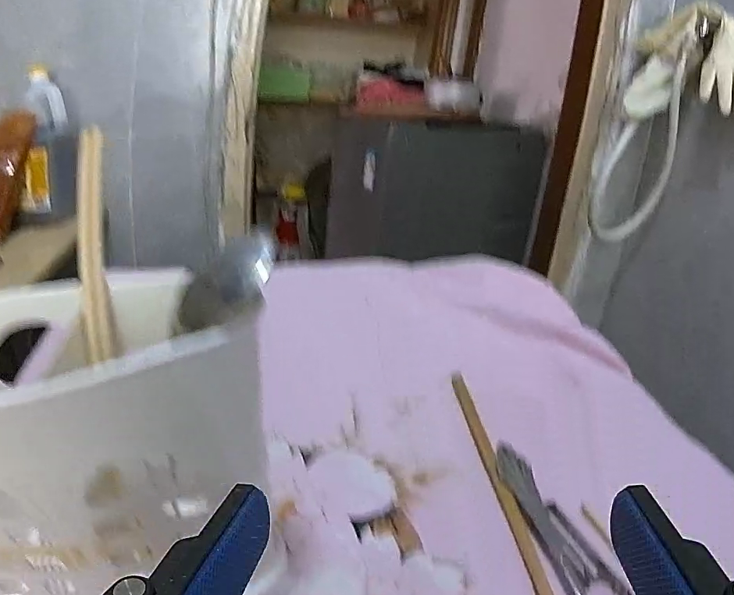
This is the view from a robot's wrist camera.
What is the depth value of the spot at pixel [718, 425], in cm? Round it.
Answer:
I'd estimate 70 centimetres.
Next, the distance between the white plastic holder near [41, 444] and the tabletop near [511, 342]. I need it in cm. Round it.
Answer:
The distance is about 34 centimetres.
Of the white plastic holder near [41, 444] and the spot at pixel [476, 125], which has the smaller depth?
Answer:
The white plastic holder near [41, 444] sits closer.
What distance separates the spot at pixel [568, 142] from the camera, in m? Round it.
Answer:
The depth is 0.96 metres.
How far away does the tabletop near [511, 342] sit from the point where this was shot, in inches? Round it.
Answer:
It's 15 inches away.
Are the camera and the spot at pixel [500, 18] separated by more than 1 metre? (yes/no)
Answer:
Yes.
